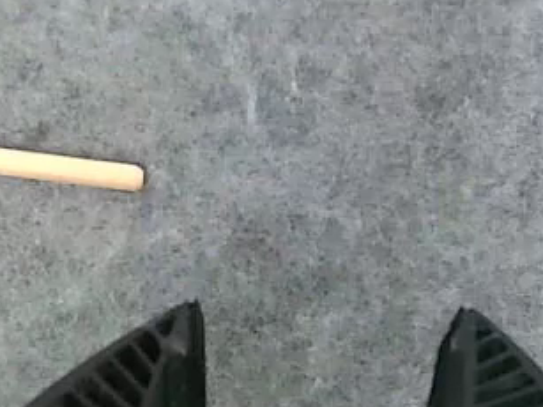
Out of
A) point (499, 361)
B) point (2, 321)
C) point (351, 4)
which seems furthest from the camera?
point (351, 4)

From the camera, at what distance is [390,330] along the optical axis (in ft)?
0.549

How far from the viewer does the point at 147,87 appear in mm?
172

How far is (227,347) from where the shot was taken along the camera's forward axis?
6.37 inches

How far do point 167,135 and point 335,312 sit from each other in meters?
0.051

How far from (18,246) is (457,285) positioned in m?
0.092

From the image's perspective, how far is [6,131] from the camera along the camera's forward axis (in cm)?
16.6

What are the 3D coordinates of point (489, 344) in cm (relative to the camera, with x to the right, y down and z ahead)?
(3.3, 2.2, 12.5)

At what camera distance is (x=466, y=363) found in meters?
0.121

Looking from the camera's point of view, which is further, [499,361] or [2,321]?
[2,321]

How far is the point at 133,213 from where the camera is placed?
16.5 centimetres

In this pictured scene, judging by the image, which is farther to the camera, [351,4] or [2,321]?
[351,4]

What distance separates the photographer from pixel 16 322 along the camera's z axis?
0.517ft

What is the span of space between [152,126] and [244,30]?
1.20 inches

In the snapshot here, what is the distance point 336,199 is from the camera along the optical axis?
172 millimetres

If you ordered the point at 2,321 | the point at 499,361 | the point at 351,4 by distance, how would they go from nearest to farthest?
the point at 499,361 → the point at 2,321 → the point at 351,4

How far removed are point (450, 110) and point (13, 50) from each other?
0.317 ft

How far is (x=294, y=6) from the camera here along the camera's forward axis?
18.1 cm

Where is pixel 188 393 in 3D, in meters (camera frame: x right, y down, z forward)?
(-0.013, 0.029, 0.122)

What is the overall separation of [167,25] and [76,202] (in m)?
0.044

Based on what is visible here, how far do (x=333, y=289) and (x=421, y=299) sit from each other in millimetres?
19

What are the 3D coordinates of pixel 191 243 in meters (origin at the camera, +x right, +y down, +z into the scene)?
(-0.017, 0.008, 0.166)
